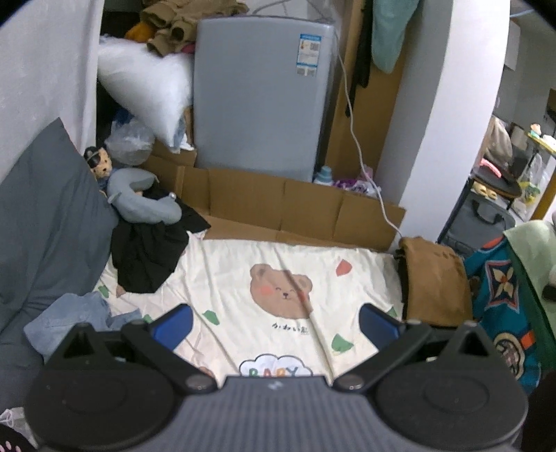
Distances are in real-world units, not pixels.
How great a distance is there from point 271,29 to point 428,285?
3.054ft

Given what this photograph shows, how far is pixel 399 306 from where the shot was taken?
29.15 inches

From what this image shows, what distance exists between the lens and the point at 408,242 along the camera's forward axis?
0.798m

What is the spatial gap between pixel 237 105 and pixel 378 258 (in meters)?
0.734

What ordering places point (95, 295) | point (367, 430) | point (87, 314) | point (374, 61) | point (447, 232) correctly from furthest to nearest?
point (447, 232), point (374, 61), point (95, 295), point (87, 314), point (367, 430)

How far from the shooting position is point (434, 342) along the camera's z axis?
0.078 m

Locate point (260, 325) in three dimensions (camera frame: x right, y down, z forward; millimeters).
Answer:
(-46, 220, 675)

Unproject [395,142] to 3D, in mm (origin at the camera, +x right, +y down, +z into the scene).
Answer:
(470, -406, 880)

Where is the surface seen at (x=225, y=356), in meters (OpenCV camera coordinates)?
(-0.130, 0.281, 0.593)

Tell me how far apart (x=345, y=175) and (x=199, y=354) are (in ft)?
3.141

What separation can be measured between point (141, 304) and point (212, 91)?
71.5 centimetres

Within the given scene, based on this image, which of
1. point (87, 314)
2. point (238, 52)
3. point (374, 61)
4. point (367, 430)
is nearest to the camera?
point (367, 430)

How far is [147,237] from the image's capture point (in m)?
0.726

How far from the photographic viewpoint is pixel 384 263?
877 millimetres

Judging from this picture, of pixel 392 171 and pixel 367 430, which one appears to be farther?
pixel 392 171

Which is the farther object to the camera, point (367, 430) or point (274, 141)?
point (274, 141)

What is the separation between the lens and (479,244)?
94.9 centimetres

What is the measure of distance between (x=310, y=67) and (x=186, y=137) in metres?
0.493

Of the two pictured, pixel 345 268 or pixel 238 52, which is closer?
pixel 238 52

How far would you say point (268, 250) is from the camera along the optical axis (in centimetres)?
88.3

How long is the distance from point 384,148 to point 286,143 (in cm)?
47.5

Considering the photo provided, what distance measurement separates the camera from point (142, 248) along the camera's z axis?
0.712m

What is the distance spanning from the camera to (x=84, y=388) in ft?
0.148
